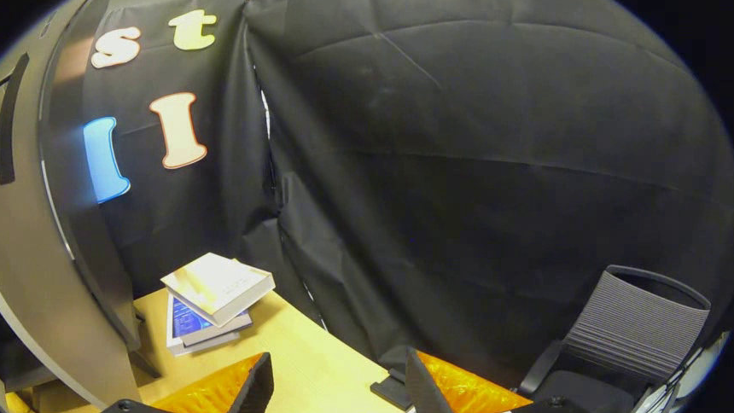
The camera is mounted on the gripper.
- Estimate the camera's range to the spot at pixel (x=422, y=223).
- Roughly 66.9 cm.
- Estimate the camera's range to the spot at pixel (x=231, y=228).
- Roughly 92.5 cm.
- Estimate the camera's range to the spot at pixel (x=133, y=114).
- Roughly 56.0 cm.
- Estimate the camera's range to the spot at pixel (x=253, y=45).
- Roughly 86.2 cm.
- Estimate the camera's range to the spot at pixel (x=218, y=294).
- Roughly 44.4 cm.
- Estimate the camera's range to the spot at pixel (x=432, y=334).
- Roughly 73.0 cm.
